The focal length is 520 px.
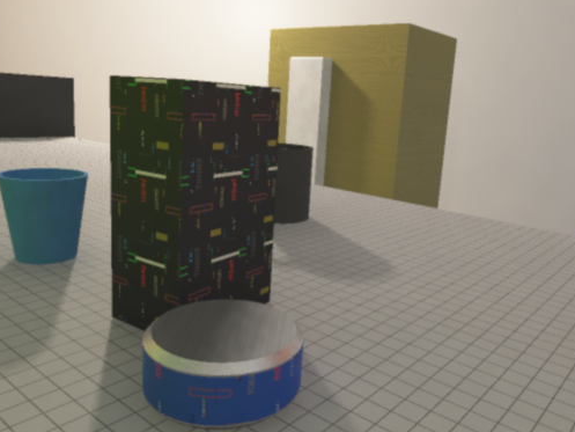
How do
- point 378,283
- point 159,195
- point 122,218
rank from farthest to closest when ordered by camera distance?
point 378,283
point 122,218
point 159,195

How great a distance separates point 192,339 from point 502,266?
1.242 ft

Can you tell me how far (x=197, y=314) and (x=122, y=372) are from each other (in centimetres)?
5.4

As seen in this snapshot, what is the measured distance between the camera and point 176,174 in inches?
12.20

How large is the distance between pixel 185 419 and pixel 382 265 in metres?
0.303

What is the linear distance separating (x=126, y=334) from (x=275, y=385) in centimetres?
13.5

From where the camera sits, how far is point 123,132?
1.089 feet

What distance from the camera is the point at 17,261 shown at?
0.473m

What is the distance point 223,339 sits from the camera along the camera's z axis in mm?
268

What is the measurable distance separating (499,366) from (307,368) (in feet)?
0.404

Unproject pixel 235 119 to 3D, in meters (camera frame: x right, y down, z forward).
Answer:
(-0.034, -0.063, 0.338)

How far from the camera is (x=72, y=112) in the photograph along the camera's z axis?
156.2cm

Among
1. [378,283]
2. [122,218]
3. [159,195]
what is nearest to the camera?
[159,195]

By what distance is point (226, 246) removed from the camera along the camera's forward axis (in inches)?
13.89

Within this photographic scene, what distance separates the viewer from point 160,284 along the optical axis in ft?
1.093

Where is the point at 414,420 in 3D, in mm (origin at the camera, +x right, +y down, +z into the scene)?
(66, 105, 265)

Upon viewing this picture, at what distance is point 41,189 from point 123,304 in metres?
0.153

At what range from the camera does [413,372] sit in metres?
0.313

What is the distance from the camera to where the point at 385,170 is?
1798 mm

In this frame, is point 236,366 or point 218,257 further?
point 218,257

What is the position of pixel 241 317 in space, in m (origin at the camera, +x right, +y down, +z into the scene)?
(-0.026, 0.057, 0.294)

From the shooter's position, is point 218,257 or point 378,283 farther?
point 378,283
